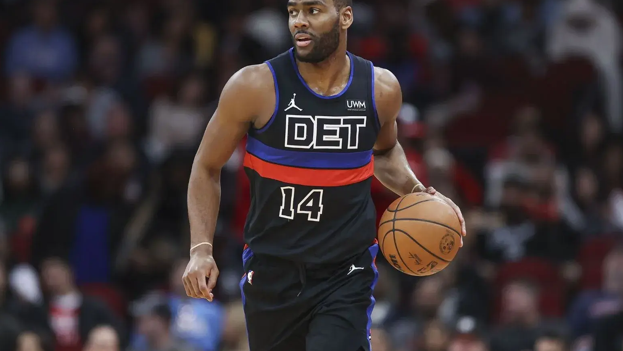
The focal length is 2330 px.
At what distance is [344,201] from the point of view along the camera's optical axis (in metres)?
9.84

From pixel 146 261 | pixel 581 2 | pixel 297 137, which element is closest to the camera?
pixel 297 137

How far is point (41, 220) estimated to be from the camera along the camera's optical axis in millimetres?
22367

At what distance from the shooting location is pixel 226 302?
21.4 metres

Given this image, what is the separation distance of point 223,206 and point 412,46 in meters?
5.19

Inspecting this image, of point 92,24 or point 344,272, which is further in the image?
point 92,24

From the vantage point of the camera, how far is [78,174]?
76.2ft

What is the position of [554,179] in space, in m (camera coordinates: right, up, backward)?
(2.31, -0.04, -22.16)

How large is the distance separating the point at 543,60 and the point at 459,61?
1.16m

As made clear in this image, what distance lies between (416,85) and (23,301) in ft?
25.3

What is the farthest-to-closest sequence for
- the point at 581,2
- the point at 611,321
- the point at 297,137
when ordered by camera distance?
the point at 581,2
the point at 611,321
the point at 297,137

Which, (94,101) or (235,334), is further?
(94,101)

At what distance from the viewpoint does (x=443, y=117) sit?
2587 centimetres

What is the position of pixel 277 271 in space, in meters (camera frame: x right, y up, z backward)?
(-0.14, -0.40, -9.85)

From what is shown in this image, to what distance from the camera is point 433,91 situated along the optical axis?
26.6m

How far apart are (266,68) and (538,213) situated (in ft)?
38.4

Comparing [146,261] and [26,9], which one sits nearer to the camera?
[146,261]

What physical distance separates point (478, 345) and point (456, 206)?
7379mm

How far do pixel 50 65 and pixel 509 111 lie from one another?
579cm

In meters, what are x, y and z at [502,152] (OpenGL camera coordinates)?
(1.97, 0.24, -24.04)

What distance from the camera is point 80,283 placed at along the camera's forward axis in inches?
884

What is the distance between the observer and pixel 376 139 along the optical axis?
10.5 m

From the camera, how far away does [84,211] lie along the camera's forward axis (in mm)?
22649
